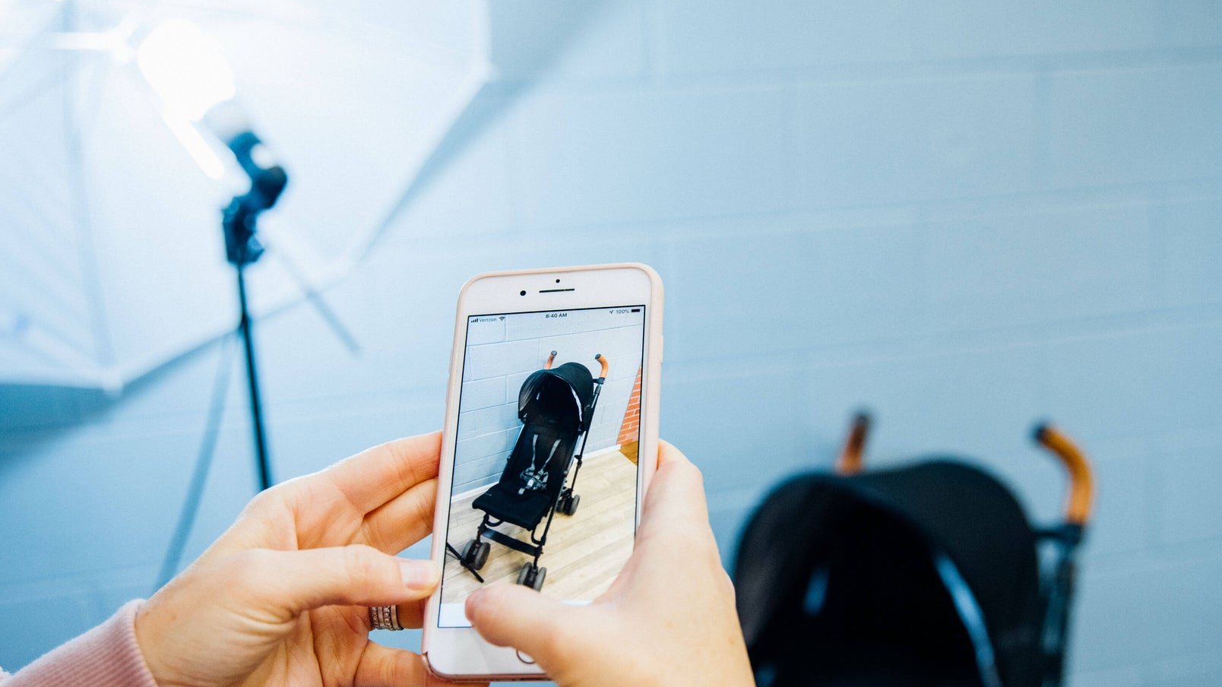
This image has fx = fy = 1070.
How broad is the rose gold iphone in cm? Number only.
7.2
At what distance from the camera does the rose gold iphone appear in cm? Number only.
36.8
How long do you think the rose gold iphone is in cm? Number only.
14.5
